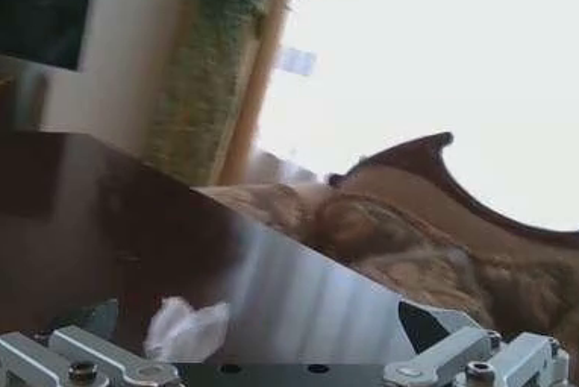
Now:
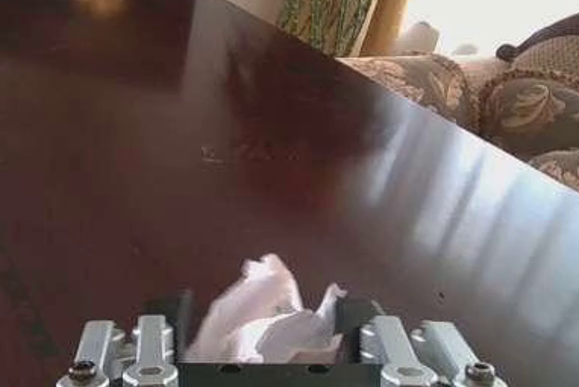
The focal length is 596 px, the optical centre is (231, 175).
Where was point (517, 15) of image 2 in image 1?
[342, 150]
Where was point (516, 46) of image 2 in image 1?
[342, 175]
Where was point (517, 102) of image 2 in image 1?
[344, 219]
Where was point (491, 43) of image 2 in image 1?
[320, 174]
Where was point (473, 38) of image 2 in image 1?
[310, 169]
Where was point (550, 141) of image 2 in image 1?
[370, 249]
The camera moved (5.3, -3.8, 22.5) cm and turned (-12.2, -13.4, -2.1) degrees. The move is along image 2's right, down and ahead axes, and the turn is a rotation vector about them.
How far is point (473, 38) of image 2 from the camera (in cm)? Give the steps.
In image 1: (310, 169)
Lens distortion: small
With the camera's turn undone = (310, 169) rotated by (12.2, 13.4, 2.1) degrees = (466, 41)
Parallax in x = 466 - 473 = -7 px, too small to triangulate
Estimated depth ≈ 238.8 cm
